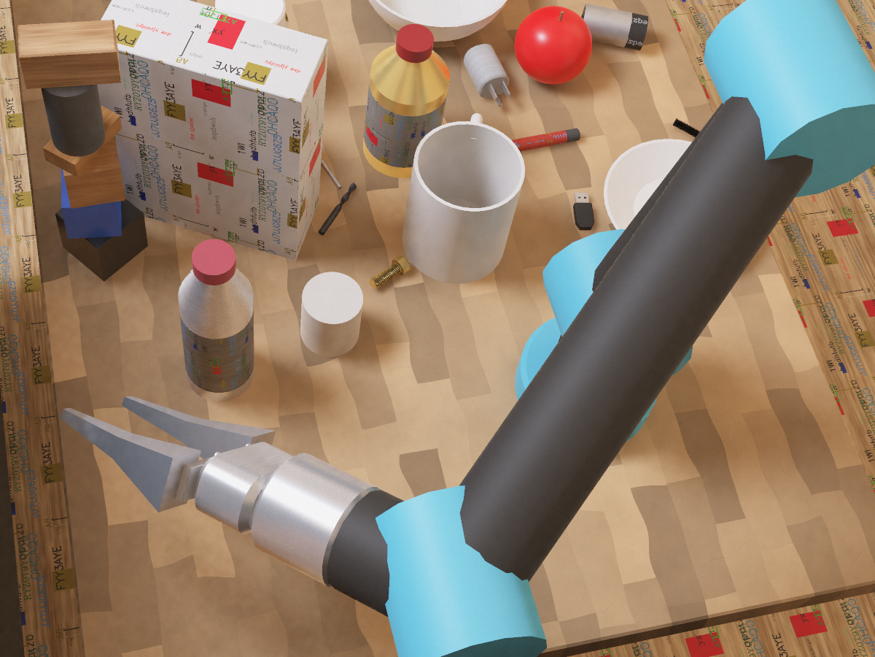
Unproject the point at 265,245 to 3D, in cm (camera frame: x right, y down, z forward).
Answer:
(-14.4, -6.9, 112.0)

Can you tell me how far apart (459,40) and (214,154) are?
34.0 centimetres

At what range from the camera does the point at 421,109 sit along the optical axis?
1.106 metres

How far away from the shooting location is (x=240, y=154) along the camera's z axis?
1022 millimetres

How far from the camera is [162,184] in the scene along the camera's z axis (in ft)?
3.557

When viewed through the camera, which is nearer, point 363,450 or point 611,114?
point 363,450

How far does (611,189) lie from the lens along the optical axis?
3.868 ft

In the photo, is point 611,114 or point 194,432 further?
point 611,114

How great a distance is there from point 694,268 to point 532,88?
0.528m

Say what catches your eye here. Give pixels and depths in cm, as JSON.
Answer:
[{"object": "mug", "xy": [462, 180], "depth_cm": 115.1}]

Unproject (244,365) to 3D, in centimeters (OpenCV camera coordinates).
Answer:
(-14.8, 2.8, 102.3)

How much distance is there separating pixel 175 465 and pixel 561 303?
316mm

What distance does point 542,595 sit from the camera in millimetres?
1002

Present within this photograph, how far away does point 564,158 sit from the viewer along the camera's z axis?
1215mm

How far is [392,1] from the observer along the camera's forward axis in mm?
1281

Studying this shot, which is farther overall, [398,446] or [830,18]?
[398,446]

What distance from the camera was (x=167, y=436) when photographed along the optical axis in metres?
1.033

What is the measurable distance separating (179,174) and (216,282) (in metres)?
0.176
